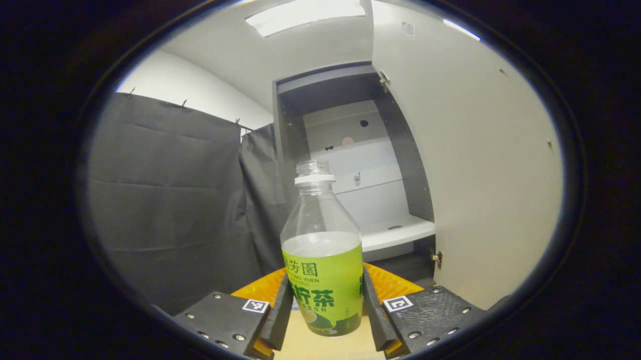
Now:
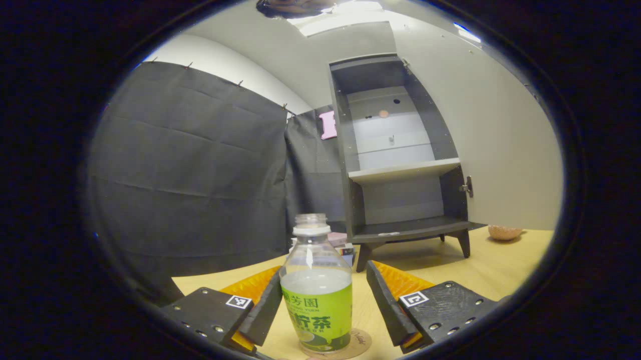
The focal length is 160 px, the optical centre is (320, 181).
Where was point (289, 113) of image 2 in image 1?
[243, 129]
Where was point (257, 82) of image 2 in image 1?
[205, 96]
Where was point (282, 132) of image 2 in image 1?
[236, 155]
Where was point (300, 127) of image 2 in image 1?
[256, 147]
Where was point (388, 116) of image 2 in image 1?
[353, 146]
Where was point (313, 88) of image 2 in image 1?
[269, 94]
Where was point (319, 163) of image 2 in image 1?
[278, 192]
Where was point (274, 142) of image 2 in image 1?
[227, 169]
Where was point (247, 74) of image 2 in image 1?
[193, 87]
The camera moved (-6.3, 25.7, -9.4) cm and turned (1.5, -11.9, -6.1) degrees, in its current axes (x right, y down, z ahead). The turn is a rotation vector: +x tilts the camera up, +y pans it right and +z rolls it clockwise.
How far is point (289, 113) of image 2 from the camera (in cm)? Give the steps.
In image 1: (243, 129)
Lens distortion: too large to triangulate
Depth ≈ 169.1 cm
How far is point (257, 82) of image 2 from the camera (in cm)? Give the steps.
In image 1: (205, 96)
Lens distortion: too large to triangulate
Depth ≈ 167.7 cm
